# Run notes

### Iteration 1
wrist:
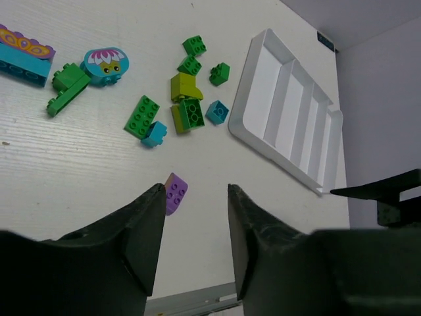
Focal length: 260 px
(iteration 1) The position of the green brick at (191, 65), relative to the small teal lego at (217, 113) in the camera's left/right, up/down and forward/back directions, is 5 cm left, 8 cm up and 2 cm back.
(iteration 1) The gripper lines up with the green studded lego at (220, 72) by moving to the right.

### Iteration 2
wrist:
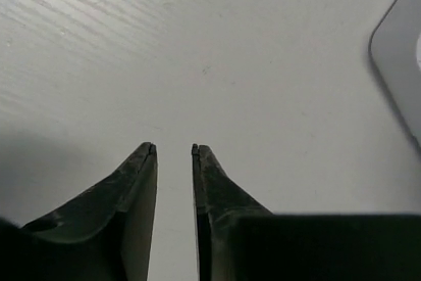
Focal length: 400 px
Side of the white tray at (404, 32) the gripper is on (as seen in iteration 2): left
